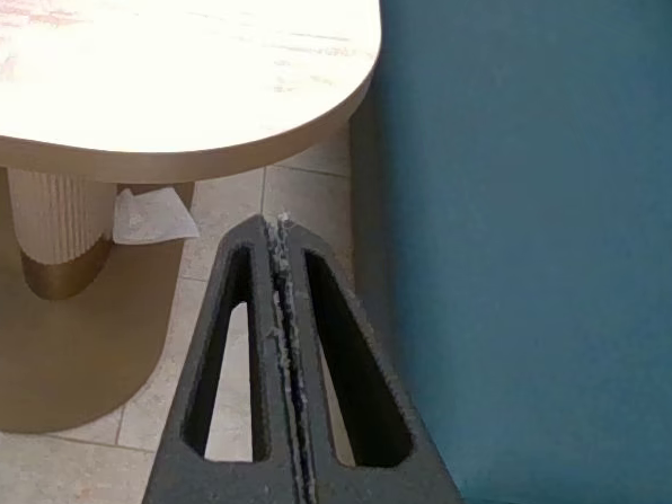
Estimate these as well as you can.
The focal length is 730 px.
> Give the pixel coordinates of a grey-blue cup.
Grey-blue cup not found
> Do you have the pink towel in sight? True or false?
False
